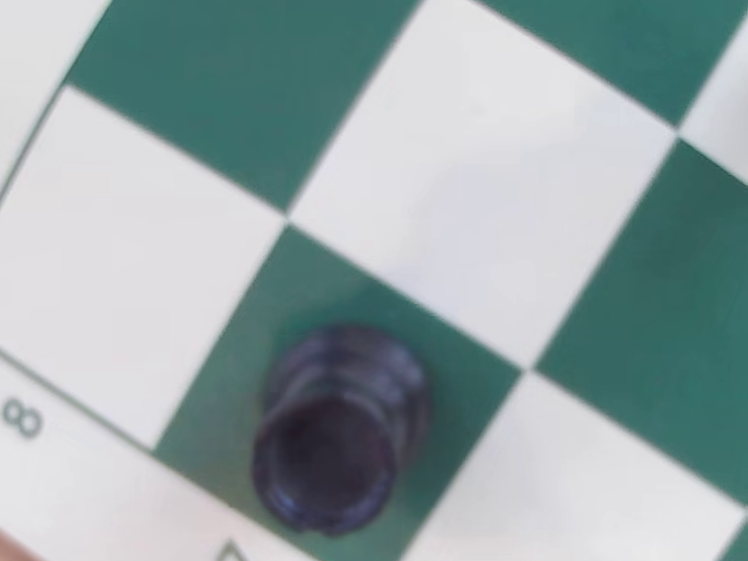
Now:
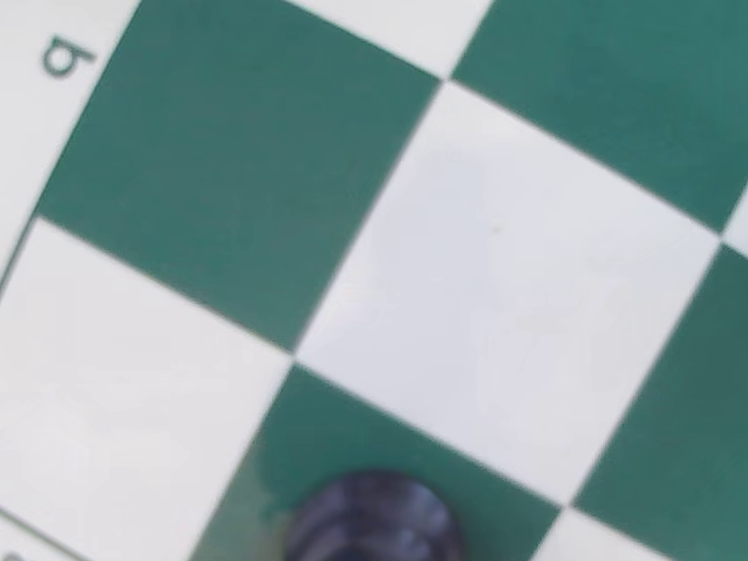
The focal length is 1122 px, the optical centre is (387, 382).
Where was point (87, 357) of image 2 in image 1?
[101, 213]
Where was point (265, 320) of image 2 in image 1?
[264, 184]
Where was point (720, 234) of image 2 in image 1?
[677, 129]
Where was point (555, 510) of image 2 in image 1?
[517, 372]
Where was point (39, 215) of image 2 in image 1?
[68, 83]
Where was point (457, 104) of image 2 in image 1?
[446, 3]
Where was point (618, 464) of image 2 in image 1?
[577, 333]
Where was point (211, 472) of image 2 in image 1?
[205, 322]
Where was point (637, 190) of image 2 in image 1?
[603, 87]
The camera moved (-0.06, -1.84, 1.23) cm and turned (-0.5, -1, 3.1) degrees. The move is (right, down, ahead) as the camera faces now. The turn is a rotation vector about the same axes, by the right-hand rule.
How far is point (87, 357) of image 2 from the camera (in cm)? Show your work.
In image 1: (101, 213)
Lens distortion: too large to triangulate
Estimated depth ≈ 13.0 cm
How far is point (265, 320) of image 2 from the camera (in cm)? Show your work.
In image 1: (264, 184)
Lens distortion: small
Corrected for the turn = (264, 184) rotated by (0.5, 1, -3.1) degrees = (273, 181)
Disparity in y = 181 - 320 = -139 px
Pixels from centre = 181 - 382 = -201 px
Depth = (focal length * move down - pixels from centre * move ahead) / disparity = (1122 * (-1.84) - (-201) * 1.23) / (-139) = (-2064.48 - (-247.23)) / (-139) = -1817.25 / (-139) = 13.1 cm
